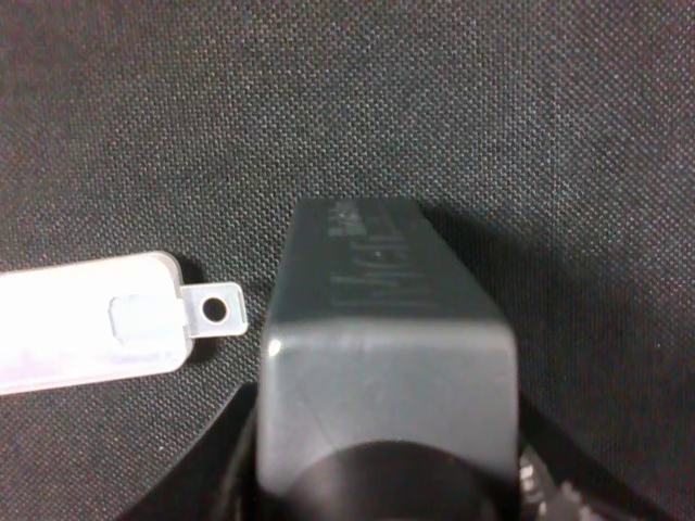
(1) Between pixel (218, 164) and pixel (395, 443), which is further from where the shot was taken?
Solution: pixel (218, 164)
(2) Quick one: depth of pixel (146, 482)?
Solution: 0.221 m
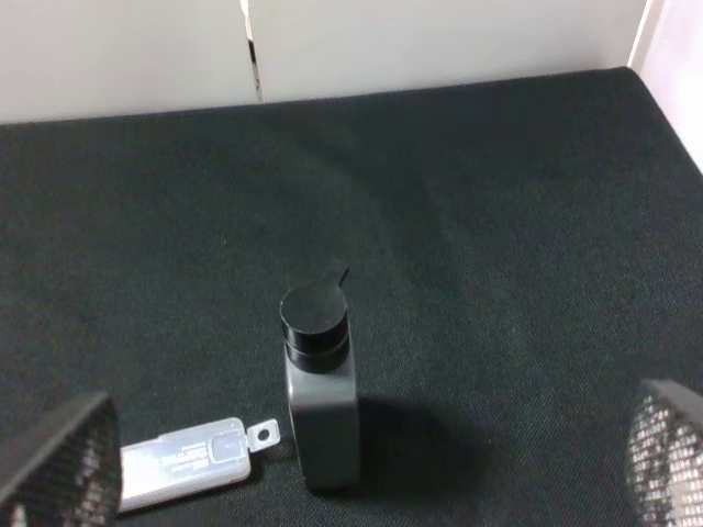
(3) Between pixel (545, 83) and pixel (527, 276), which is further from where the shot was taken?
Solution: pixel (545, 83)
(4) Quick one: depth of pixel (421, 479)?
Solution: 0.383 m
